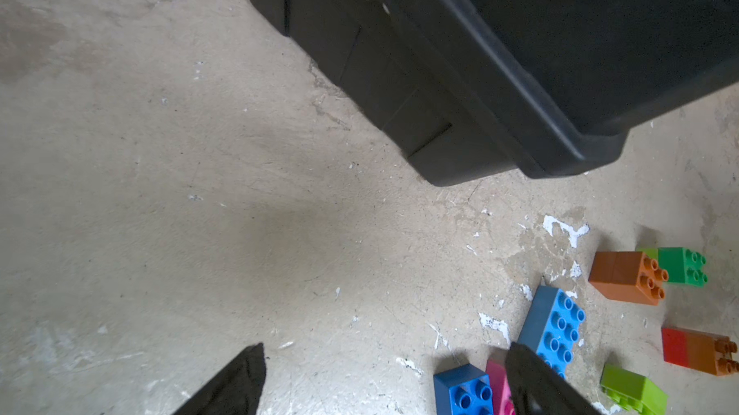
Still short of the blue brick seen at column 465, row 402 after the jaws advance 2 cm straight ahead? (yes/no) yes
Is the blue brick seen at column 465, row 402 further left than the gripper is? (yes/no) no
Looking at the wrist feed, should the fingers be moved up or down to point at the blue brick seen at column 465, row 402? down
